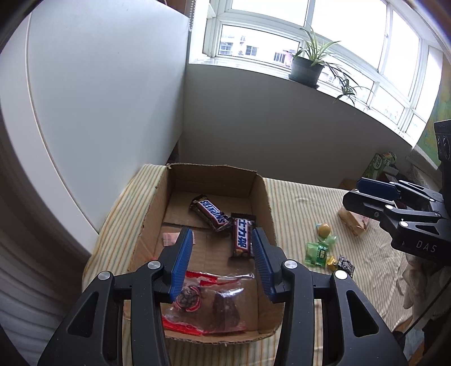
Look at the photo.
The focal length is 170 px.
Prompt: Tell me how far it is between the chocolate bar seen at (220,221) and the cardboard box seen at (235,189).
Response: approx. 8.1 cm

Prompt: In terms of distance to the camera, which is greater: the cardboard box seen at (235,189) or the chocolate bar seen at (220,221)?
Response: the cardboard box

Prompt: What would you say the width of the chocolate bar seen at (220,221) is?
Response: approx. 2.8 cm

